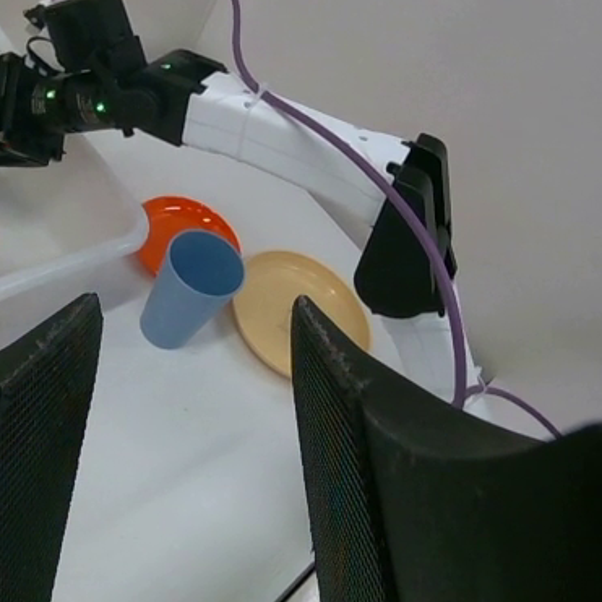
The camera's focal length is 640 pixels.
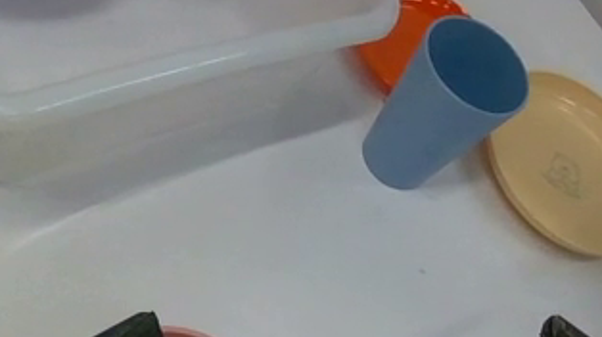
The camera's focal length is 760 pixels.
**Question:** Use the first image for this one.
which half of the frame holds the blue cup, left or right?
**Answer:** left

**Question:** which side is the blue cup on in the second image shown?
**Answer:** right

